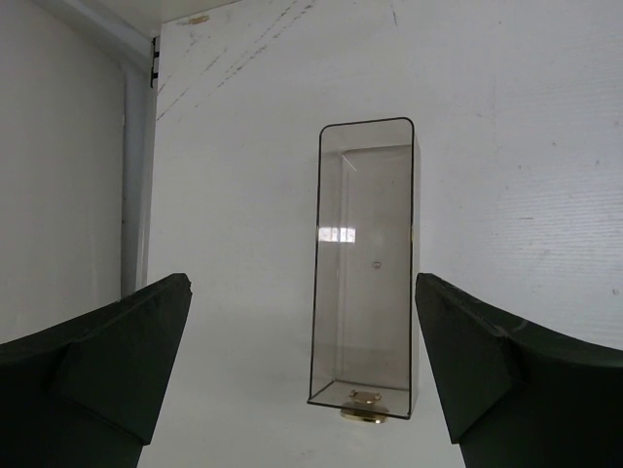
> Can you tell how far the small brass disc seen at <362, 414> is from the camera? No need to be exact.
30cm
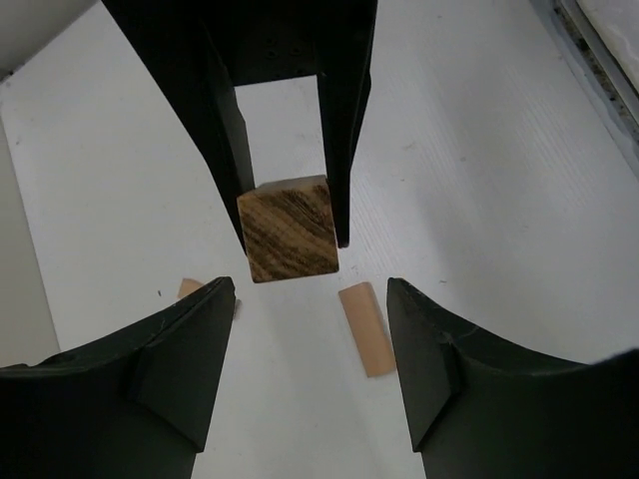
> Can you tell how far the held block seen at <291, 228> is from the camera? No need to be exact.
13cm
